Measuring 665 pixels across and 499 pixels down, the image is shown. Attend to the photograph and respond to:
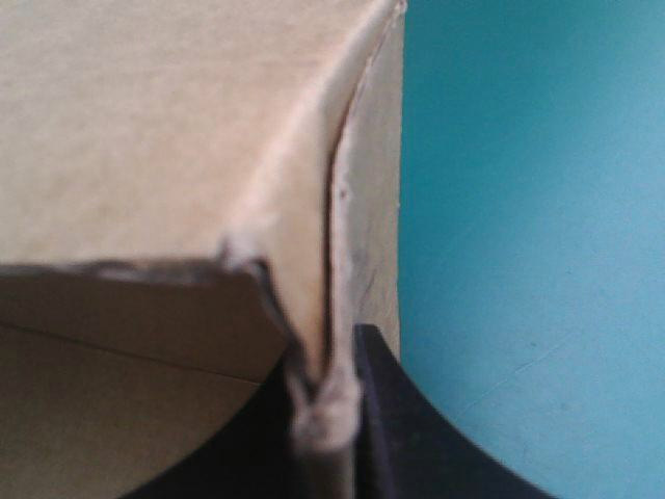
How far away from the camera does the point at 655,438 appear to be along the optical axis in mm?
200

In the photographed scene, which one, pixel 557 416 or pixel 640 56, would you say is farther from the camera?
pixel 640 56

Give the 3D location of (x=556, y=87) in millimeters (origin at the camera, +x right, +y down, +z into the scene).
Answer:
(129, -79, 298)

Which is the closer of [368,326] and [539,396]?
[368,326]

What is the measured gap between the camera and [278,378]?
0.300 feet

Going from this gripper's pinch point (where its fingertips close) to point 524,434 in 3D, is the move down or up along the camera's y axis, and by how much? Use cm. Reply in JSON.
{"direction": "down", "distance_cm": 5.4}

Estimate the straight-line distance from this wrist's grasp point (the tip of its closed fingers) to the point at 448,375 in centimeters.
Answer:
12.7

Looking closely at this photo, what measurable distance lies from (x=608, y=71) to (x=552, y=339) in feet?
0.54

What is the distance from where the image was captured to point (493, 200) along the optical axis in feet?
0.89

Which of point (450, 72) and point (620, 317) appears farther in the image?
point (450, 72)

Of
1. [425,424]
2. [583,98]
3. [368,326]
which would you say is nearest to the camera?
[425,424]

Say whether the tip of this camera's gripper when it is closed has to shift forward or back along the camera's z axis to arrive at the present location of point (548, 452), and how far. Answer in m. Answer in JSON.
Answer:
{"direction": "forward", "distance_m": 0.085}

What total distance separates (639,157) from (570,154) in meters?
0.03

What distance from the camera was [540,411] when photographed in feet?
0.71

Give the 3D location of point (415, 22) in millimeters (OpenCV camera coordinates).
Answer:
(58, -141, 358)

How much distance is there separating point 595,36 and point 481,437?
0.787ft

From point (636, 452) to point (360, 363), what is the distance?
163mm

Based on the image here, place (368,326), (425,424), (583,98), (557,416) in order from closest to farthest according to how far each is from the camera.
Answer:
(425,424), (368,326), (557,416), (583,98)

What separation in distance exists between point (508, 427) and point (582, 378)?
37 mm

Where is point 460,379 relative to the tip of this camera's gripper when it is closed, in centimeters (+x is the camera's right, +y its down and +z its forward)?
(5.6, 3.7, 10.8)

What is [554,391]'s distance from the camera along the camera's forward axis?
0.22 metres

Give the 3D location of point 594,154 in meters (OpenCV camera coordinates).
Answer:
(0.137, -0.037, 0.269)

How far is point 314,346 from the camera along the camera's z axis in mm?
96

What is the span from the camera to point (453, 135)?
0.30 m

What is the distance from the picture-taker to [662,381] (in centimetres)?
20.9

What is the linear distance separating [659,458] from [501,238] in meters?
0.11

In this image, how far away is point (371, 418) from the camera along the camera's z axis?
0.08 meters
